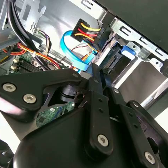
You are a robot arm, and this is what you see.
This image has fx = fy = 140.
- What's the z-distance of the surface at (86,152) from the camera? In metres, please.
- 0.063 m
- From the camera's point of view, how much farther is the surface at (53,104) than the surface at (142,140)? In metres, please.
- 0.035 m
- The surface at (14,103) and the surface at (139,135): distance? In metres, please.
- 0.068 m
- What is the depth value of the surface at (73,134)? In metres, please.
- 0.069 m
